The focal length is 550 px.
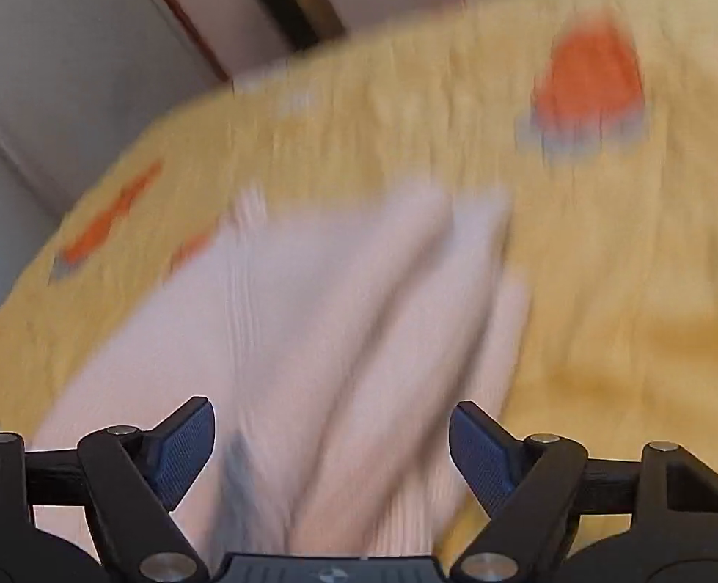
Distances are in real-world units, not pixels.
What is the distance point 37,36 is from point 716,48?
1307 millimetres

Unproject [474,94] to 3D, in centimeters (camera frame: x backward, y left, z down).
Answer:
(-42.5, -9.7, -16.2)

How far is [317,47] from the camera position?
100.3cm

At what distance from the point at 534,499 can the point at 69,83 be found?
1350mm

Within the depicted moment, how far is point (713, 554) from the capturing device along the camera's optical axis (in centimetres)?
5.4

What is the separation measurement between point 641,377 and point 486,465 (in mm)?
130

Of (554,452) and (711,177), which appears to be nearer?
(554,452)

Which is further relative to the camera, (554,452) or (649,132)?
(649,132)

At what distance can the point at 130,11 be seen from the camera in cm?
129.6

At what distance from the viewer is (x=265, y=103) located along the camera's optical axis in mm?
656

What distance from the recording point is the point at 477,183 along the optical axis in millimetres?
344

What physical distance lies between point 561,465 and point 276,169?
17.95 inches

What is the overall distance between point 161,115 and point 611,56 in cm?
127.2

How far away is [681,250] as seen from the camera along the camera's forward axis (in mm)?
227

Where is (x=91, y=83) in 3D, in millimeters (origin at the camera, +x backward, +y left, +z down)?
(-1159, 654, -511)

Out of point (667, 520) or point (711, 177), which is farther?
point (711, 177)

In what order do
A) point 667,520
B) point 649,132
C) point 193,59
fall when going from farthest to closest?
1. point 193,59
2. point 649,132
3. point 667,520

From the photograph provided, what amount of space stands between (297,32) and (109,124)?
0.545 metres

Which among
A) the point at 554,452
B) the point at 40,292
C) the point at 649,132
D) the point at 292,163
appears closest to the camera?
the point at 554,452

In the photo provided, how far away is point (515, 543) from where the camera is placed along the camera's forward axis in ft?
0.209

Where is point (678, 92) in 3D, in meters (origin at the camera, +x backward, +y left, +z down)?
(-0.294, -0.209, -0.127)

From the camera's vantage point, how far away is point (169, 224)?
1.748ft

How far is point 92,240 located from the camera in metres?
0.620
